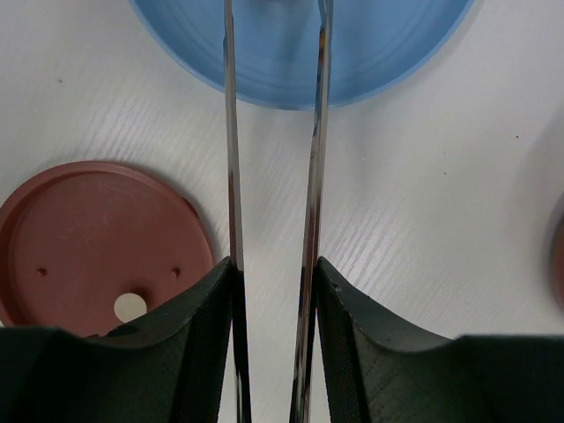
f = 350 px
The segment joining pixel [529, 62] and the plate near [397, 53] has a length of 0.09 metres.
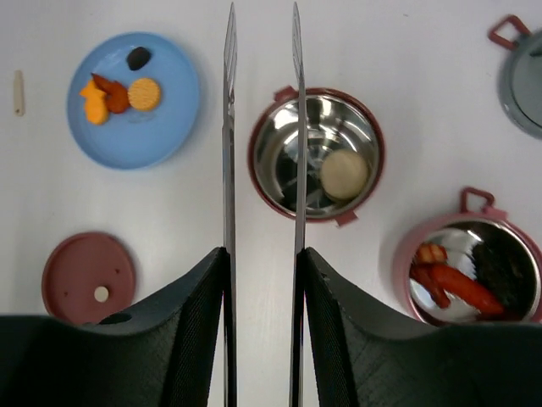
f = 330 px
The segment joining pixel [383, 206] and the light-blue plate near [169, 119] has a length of 0.32 metres.
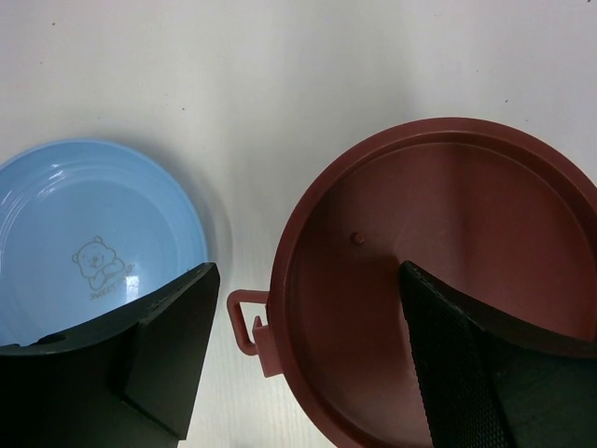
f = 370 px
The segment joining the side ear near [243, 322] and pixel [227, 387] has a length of 0.12 metres.
